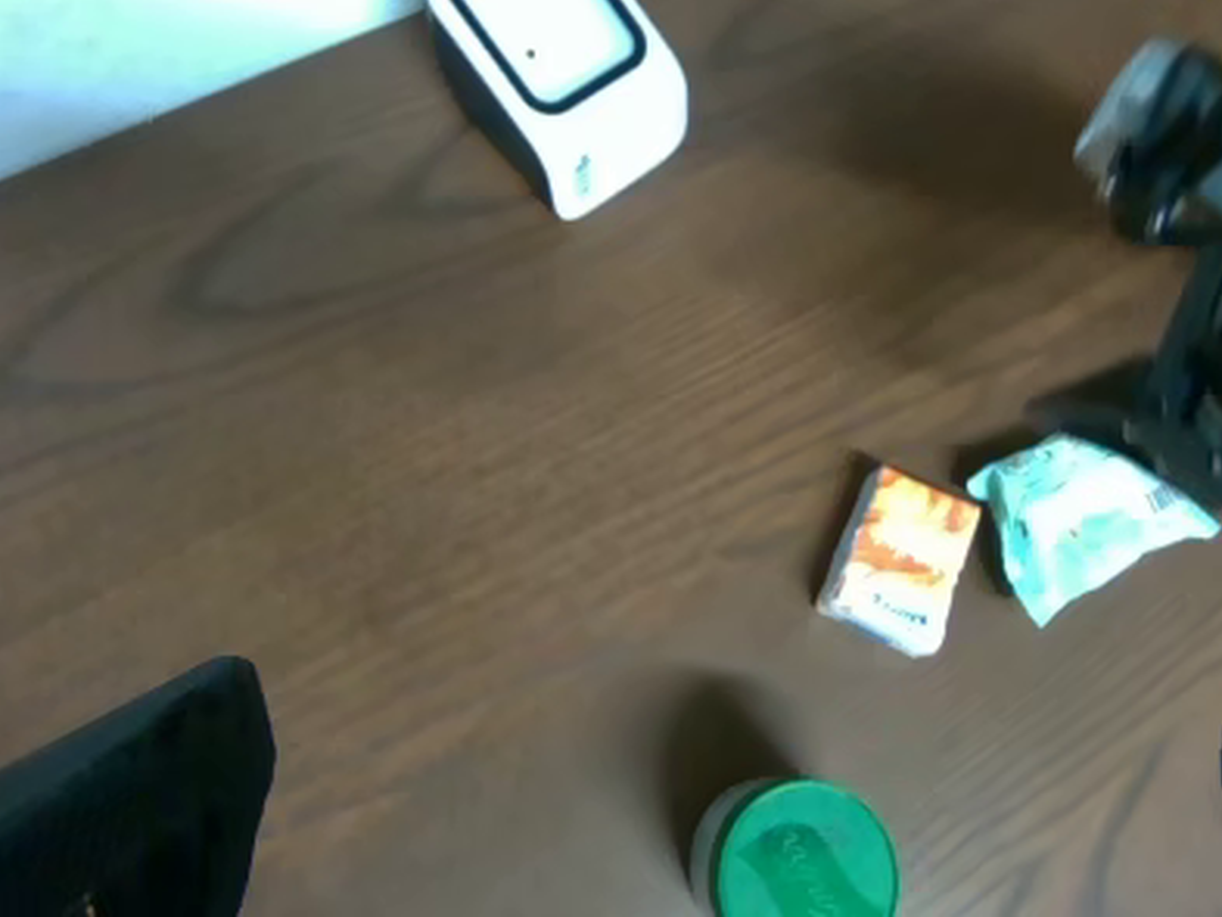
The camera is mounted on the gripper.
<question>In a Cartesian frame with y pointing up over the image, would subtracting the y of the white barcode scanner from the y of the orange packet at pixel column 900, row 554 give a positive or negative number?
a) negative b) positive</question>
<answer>a</answer>
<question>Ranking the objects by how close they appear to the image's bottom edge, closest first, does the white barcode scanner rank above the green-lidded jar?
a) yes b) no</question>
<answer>b</answer>
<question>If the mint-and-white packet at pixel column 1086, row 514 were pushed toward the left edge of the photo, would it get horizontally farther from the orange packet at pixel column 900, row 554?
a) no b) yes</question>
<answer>a</answer>
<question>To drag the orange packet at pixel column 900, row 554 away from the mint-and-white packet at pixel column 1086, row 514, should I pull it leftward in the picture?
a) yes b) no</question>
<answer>a</answer>
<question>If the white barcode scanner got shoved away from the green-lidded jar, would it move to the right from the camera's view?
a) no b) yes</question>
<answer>a</answer>
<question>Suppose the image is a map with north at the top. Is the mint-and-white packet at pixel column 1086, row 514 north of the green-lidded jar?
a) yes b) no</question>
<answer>a</answer>
